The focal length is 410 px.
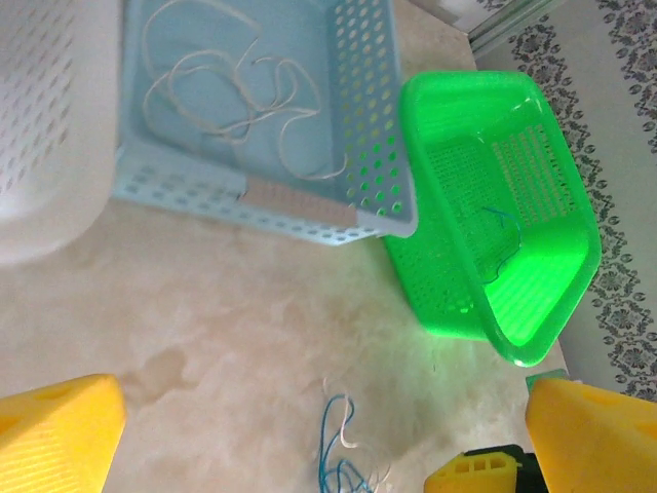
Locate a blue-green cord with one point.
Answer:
[519, 237]

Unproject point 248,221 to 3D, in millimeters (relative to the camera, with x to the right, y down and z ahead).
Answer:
(-52, -20, 287)

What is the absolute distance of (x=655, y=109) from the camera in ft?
1.884

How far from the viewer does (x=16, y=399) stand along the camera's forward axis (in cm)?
7.8

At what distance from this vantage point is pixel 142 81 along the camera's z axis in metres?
0.273

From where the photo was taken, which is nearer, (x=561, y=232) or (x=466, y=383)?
(x=466, y=383)

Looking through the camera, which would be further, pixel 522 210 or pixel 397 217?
pixel 522 210

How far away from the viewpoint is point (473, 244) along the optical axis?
0.506 metres

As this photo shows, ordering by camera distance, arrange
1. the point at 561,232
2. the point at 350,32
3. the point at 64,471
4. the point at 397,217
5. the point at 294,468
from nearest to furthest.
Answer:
the point at 64,471, the point at 294,468, the point at 397,217, the point at 350,32, the point at 561,232

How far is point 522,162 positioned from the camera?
58.1 cm

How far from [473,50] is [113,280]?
76.2cm

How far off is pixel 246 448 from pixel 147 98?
0.240 metres

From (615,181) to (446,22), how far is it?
38.3cm

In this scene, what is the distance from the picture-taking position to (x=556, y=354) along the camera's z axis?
0.593 meters

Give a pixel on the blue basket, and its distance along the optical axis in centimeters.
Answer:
(308, 211), 23.6 centimeters

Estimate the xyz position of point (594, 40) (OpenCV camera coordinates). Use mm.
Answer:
(426, -326, 623)

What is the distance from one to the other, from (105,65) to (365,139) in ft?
0.762

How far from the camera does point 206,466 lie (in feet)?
0.787

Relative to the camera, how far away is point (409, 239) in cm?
35.9

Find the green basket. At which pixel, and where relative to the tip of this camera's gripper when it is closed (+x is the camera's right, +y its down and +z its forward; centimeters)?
(452, 298), offset (11.0, 0.7, 24.9)
